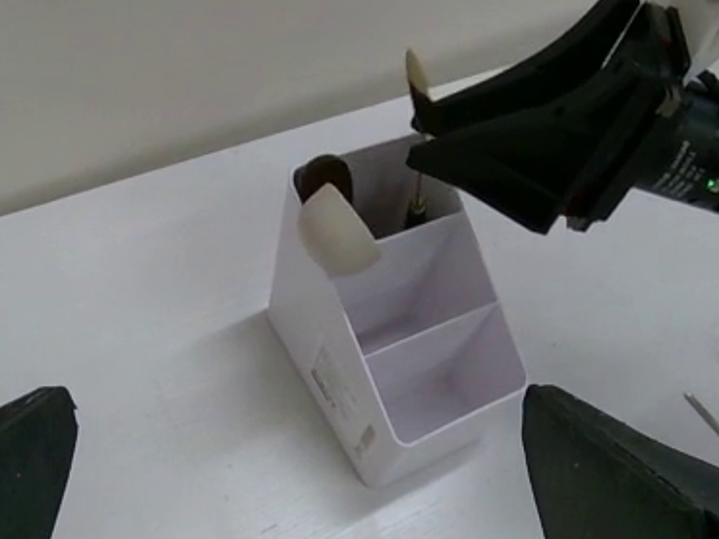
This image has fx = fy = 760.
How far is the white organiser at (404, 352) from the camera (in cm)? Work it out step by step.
Real size ≈ 12.9 cm
Edges: (293, 357), (482, 262)
Apparent size = √((482 - 293)² + (357 - 262)²) = 212 px
Depth = focal length · real size / apparent size = 760 · 12.9 / 212 = 46.2 cm
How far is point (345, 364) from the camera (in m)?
0.415
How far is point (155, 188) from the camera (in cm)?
54.7
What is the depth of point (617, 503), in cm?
10.3
